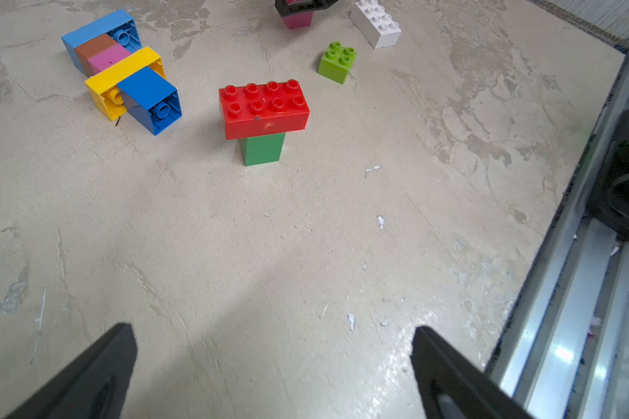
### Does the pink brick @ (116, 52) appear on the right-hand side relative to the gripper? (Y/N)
N

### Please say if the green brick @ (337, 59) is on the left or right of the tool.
right

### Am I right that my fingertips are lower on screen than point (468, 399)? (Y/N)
N

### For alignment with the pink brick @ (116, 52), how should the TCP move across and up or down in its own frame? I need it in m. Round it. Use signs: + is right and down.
(-0.14, -0.06)

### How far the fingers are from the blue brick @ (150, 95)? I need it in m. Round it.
0.20

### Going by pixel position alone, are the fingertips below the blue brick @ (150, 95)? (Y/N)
Y

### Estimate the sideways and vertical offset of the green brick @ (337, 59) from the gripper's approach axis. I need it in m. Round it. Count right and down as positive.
(0.06, -0.05)

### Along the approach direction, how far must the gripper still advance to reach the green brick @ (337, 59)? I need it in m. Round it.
0.26

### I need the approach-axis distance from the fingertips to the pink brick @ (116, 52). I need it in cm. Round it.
20

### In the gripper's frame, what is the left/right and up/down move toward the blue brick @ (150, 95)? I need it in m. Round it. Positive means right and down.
(-0.10, -0.04)

